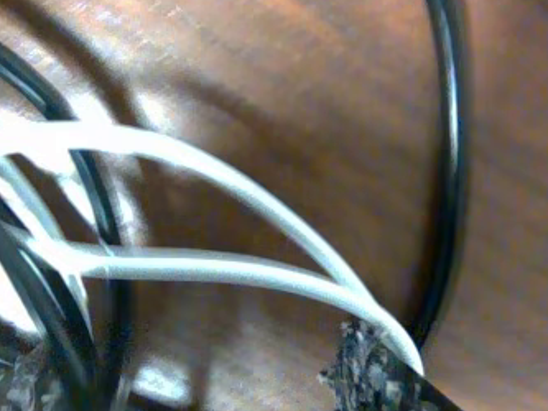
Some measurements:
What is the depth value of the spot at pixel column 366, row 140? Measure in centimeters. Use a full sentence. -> The distance between the lens and the spot at pixel column 366, row 140 is 9.0 cm.
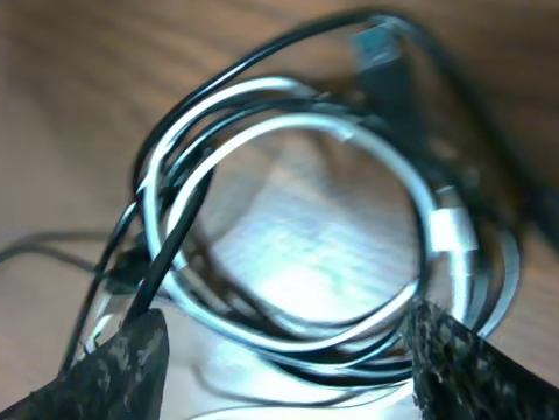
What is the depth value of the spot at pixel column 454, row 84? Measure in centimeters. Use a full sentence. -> The distance between the lens and the spot at pixel column 454, row 84 is 12.1 cm.
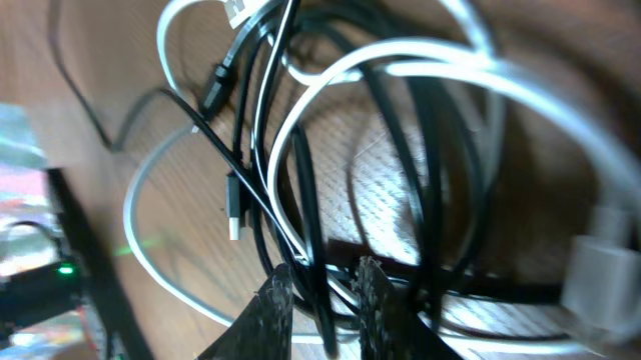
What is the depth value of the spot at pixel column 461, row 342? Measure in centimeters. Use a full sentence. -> The distance between the lens and the spot at pixel column 461, row 342 is 10.0 cm.
